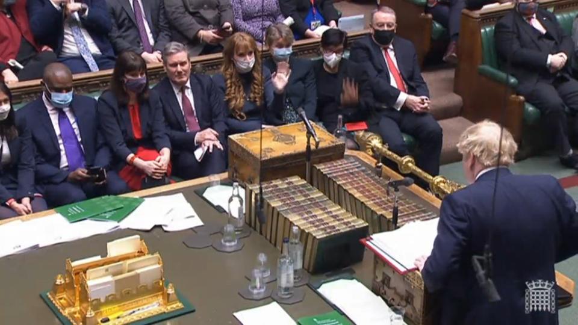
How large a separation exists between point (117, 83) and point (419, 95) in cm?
204

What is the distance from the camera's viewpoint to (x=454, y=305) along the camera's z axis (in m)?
3.27

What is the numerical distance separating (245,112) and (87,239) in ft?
6.00

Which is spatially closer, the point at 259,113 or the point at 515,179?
the point at 515,179

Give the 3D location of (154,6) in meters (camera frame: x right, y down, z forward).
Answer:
(-0.89, -1.03, 6.23)

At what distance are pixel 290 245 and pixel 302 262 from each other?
0.11 meters

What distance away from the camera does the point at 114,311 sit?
338cm

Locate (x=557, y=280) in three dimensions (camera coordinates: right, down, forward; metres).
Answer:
(1.04, 0.45, 3.65)

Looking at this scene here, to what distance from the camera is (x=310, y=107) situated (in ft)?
18.8

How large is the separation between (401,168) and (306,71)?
1.64 meters

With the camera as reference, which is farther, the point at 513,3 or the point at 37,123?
the point at 513,3

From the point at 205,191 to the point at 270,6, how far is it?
257 cm

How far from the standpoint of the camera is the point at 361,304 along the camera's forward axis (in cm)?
346

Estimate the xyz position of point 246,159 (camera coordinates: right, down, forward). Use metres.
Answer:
(-0.19, -0.01, 4.26)

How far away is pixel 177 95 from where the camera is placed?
5328mm

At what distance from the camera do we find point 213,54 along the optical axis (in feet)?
18.8

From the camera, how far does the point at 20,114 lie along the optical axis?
4.89 meters

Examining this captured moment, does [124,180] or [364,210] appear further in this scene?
[124,180]

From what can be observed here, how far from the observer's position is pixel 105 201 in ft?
13.9

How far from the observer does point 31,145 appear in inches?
192

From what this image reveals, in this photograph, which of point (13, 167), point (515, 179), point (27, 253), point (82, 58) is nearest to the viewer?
point (515, 179)

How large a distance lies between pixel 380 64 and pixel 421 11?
1.49 meters

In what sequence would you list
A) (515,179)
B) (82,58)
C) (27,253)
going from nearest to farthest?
(515,179) → (27,253) → (82,58)
